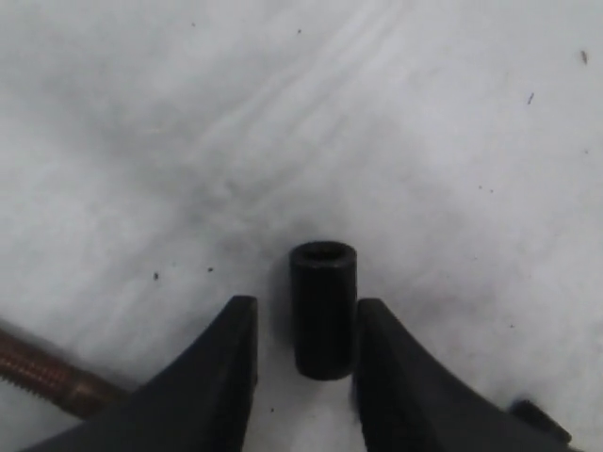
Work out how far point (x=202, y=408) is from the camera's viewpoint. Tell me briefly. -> 6.8 cm.
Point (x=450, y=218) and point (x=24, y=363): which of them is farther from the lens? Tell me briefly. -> The farther one is point (x=450, y=218).
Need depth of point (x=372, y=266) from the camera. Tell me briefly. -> That's 14.0 cm.
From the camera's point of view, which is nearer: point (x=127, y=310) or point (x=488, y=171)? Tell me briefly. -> That's point (x=127, y=310).
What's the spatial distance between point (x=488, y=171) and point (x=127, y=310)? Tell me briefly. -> I get 11.3 cm.
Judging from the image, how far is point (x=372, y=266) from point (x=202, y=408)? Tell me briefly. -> Looks like 8.1 cm.
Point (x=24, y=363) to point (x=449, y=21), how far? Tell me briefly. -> Approximately 14.1 cm.
